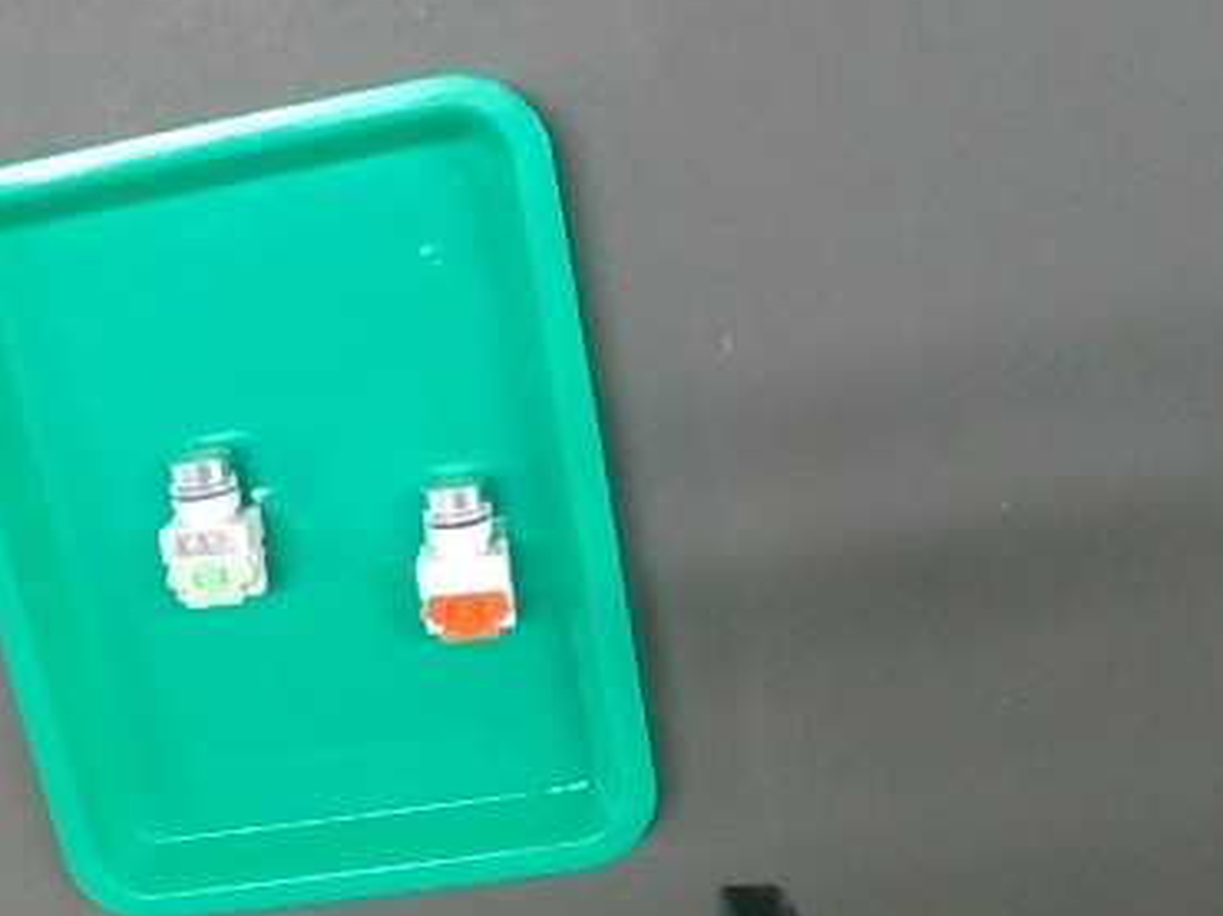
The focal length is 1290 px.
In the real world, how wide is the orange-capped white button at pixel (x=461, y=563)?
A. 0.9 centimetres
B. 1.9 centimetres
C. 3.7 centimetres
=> C
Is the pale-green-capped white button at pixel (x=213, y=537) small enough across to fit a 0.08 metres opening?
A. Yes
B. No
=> A
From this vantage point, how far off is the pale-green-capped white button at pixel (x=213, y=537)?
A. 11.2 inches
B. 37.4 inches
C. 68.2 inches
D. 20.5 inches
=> D
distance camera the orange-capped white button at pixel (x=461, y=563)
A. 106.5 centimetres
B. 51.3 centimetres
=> B
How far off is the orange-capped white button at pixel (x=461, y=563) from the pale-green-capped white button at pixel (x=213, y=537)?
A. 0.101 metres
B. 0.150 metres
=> A
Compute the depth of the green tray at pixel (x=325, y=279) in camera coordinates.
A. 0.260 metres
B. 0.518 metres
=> B
